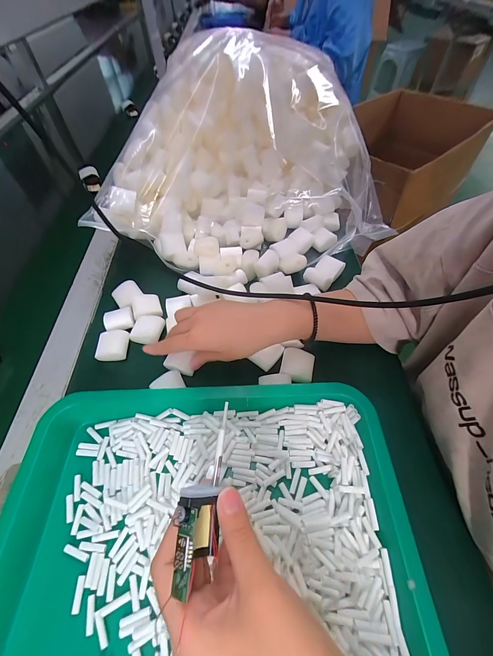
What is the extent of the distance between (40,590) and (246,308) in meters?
0.292

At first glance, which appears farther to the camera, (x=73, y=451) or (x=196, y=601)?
(x=73, y=451)

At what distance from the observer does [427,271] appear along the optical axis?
0.256 meters

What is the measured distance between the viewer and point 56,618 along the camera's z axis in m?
0.216

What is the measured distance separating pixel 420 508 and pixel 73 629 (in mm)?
311

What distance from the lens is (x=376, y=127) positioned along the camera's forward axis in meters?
0.973

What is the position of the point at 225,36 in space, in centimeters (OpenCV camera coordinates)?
(-4.1, -55.6, 54.1)

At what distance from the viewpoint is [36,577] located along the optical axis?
0.753 ft

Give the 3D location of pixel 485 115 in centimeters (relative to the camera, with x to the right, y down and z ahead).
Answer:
(85.7, -76.3, 101.8)

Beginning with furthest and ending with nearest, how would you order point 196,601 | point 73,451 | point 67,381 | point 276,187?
point 276,187
point 67,381
point 73,451
point 196,601

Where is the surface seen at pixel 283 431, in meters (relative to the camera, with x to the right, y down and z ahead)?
(0.037, 0.105, 0.288)

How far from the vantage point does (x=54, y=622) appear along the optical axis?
0.214m

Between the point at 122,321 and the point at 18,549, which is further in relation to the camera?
the point at 122,321

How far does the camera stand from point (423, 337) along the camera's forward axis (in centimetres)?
28.8

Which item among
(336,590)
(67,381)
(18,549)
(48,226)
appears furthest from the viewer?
(48,226)

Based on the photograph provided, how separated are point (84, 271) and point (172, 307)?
193 mm

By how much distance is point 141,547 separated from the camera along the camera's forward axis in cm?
23.9

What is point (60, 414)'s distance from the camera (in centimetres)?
28.7

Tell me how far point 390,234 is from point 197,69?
424 mm

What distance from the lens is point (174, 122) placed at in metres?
0.464

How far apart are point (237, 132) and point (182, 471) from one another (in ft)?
1.775

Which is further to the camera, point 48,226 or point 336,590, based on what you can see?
point 48,226

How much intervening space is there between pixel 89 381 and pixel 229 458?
0.201 metres
